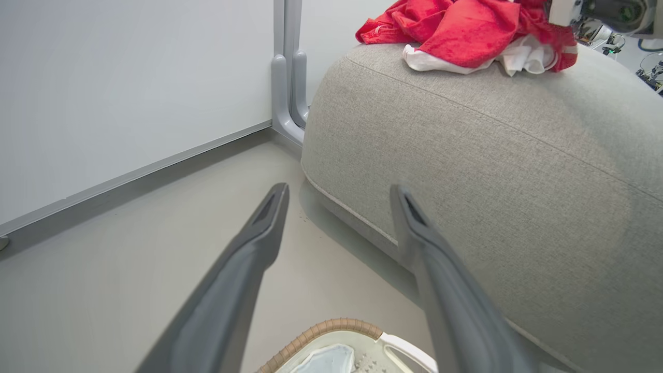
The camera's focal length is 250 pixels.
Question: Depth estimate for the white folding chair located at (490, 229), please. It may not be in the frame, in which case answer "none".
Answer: none

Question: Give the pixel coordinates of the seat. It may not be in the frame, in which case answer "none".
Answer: (465, 155)

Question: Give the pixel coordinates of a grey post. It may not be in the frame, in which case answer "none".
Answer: (284, 76)

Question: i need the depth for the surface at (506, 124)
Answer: 268 mm.

